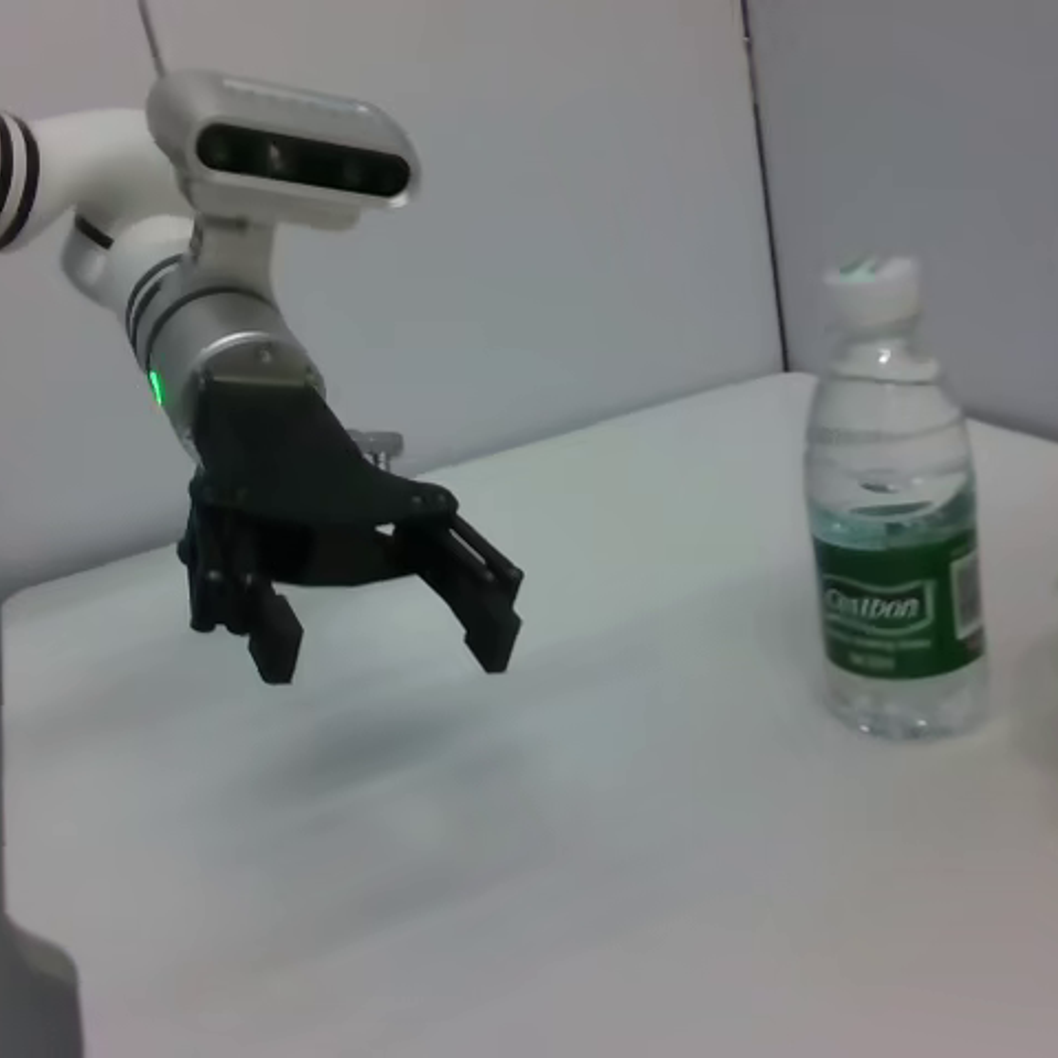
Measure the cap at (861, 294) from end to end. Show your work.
Actual size: about 3.0 cm
Edge pixels: (829, 294), (920, 294)
Size in pixels = 920 - 829 = 91 px
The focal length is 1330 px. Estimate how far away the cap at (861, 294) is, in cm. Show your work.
Depth = focal length * actual size / size in pixels = 1330 * 3.0 / 91 = 43.8 cm
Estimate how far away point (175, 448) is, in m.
0.88
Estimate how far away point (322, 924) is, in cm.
47.2
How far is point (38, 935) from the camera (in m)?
0.50
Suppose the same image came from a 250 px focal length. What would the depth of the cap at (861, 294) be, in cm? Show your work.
Depth = focal length * actual size / size in pixels = 250 * 3.0 / 91 = 8.2 cm
